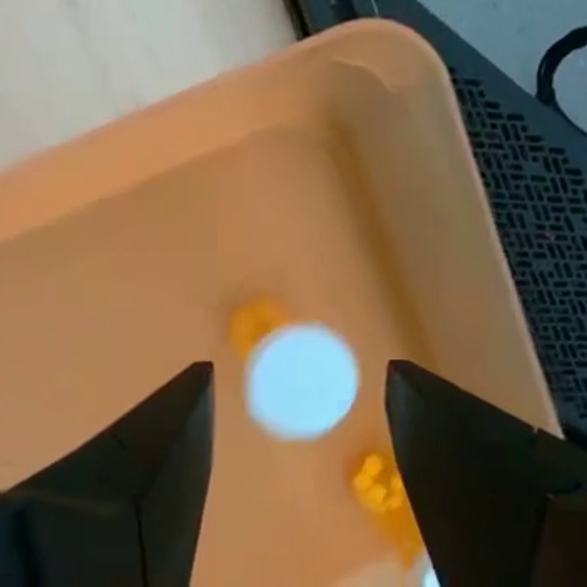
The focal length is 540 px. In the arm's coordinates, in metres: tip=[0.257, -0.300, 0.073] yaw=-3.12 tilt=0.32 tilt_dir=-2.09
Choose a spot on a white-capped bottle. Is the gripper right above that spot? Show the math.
White-capped bottle: pixel (301, 383)
Going straight down, the gripper lands at: (278, 361)
Error right in the image ~ 0.006 m
Error up in the image ~ -0.005 m
Image right, in the arm's axes = (cos(yaw), sin(yaw)) = (cos(-3.12), sin(-3.12)) = (-1.000, -0.022)
Image up, in the arm's axes = (-sin(yaw), cos(yaw)) = (0.022, -1.000)
Move = error right * image right + error up * image up = 0.006 * (-1.000, -0.022) + (-0.005) * (0.022, -1.000) = (-0.006, 0.005) m
Target = tip + move = (0.257, -0.300) + (-0.006, 0.005) = (0.251, -0.295) m
Distance to move = sqrt((-0.006)**2 + 0.005**2) = 0.008 m
Lined up (within 0.02 m)? 0.008 < 0.02, so yes
